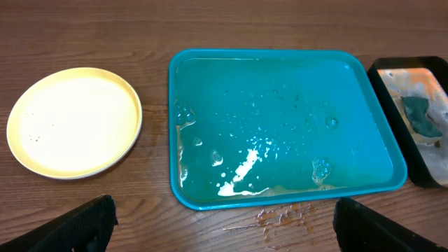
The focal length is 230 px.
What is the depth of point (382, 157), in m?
0.419
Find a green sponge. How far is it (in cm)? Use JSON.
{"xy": [419, 115], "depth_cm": 43.8}
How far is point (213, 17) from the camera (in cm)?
51.6
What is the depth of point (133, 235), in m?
0.315
